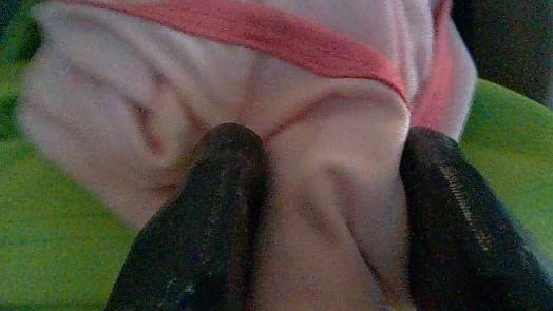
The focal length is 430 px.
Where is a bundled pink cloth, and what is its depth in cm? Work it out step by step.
Position in the image: (272, 3)
Edge pixels: (20, 108), (468, 108)
Span in the image = 468 - 20 = 448 px
True span ~ 11.7 cm
Distance = focal length * true span / span in the image = 430 * 11.7 / 448 = 11.2 cm
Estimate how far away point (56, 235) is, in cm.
10.6
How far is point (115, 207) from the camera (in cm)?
10.1
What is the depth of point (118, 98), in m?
0.10
